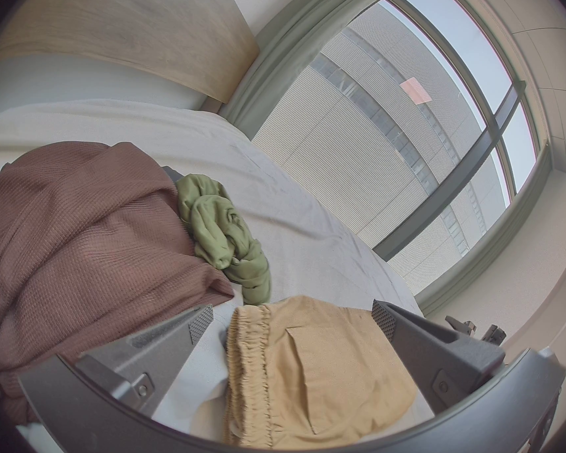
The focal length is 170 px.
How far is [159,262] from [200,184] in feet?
0.382

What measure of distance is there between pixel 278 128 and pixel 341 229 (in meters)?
0.783

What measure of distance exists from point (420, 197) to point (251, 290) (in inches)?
59.58

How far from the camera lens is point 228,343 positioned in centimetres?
12.1

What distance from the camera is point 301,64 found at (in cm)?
71.5

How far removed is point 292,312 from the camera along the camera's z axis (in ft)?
0.644

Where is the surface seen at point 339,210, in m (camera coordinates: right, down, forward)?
(0.423, -0.116, 1.234)

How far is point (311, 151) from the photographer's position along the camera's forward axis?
3.555ft

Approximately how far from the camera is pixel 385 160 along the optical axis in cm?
104.7

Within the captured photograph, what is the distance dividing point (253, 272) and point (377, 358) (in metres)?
0.353

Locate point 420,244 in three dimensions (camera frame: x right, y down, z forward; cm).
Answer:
(117.1, 16.7, 119.9)

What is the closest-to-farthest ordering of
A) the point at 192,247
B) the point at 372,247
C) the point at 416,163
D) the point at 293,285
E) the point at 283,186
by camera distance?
the point at 192,247, the point at 293,285, the point at 283,186, the point at 416,163, the point at 372,247

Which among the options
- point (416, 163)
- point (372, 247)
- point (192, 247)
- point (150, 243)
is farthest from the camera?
point (372, 247)

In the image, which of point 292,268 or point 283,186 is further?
point 283,186

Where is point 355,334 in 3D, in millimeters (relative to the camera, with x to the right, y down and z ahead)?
(135, 205, 275)

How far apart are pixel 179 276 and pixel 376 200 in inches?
52.96

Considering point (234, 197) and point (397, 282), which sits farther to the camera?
point (397, 282)

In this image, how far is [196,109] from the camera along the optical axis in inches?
30.32

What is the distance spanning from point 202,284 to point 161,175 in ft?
0.419

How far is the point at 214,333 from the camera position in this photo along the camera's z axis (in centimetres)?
12.2

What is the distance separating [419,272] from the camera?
130.1cm

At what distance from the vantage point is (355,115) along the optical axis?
3.133ft

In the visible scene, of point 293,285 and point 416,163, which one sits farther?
point 416,163
